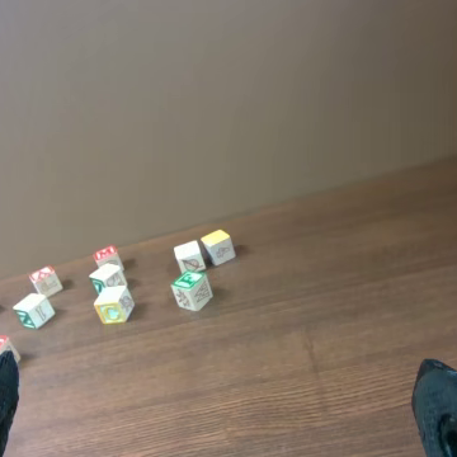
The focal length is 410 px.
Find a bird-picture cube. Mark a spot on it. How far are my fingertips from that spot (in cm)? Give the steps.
Where the fingertips would meet: pixel (214, 378), depth ≈ 9.5 cm
Bird-picture cube: pixel (189, 287), depth ≈ 43.5 cm
Forward = object depth - fingertip depth = 43.5 - 9.5 = 34.0 cm
Right of the fingertips ≈ -2.7 cm
Down from the fingertips ≈ 2.9 cm
Total distance = √(forward² + right² + down²) = √(34.0² + (-2.7)² + 2.9²) = 34.2 cm
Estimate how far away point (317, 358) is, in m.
0.336
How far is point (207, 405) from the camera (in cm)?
32.4
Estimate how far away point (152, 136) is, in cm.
58.1
